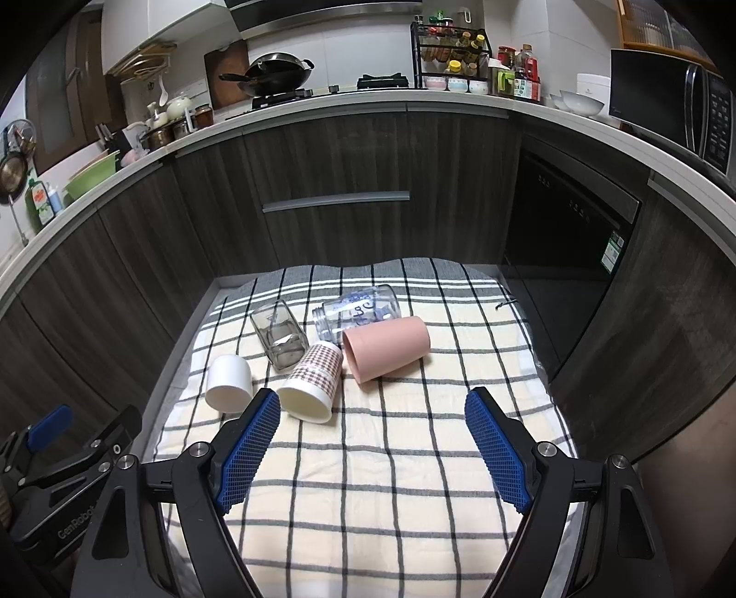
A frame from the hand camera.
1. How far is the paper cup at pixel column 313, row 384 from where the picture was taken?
Approximately 31.9 cm.
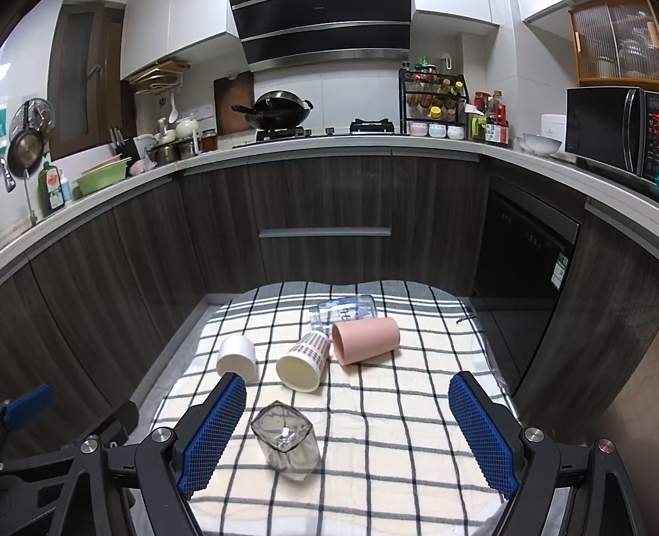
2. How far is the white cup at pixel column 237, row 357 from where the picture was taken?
Approximately 42.8 cm.
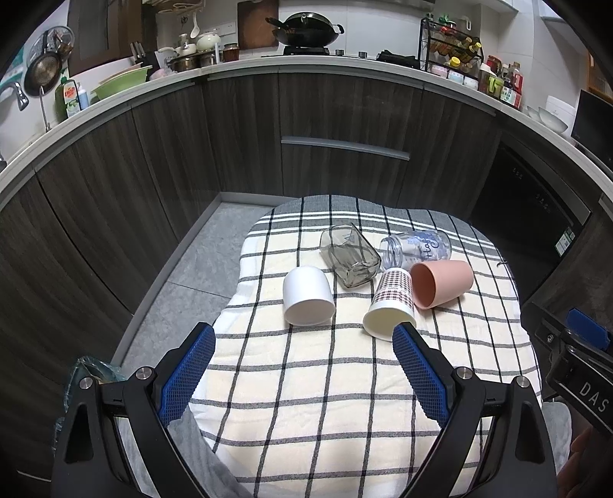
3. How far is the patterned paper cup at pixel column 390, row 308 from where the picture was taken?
Approximately 27.5 cm.
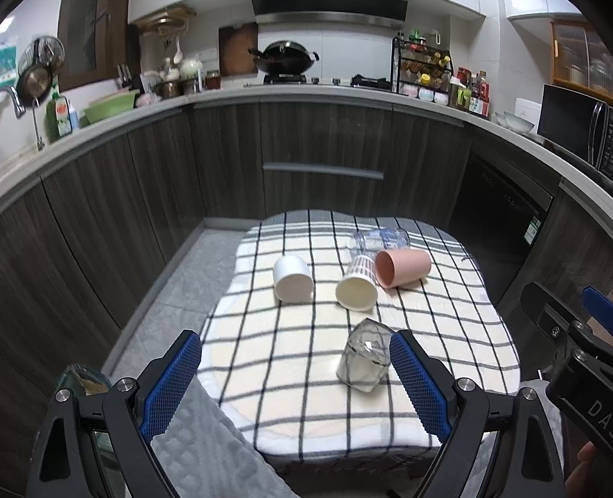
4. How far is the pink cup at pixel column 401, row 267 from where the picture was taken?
Approximately 45.0 cm.
